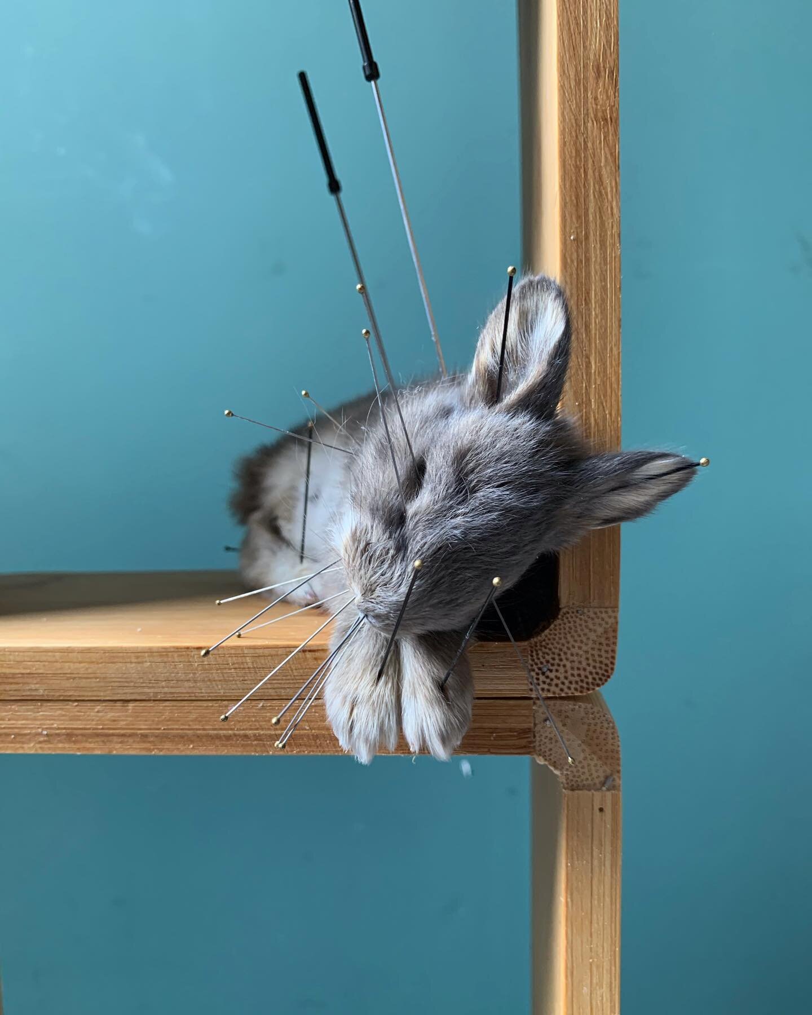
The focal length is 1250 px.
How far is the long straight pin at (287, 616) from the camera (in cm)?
27.1
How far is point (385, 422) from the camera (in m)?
0.233
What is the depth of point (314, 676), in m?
0.249
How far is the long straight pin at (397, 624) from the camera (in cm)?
22.0
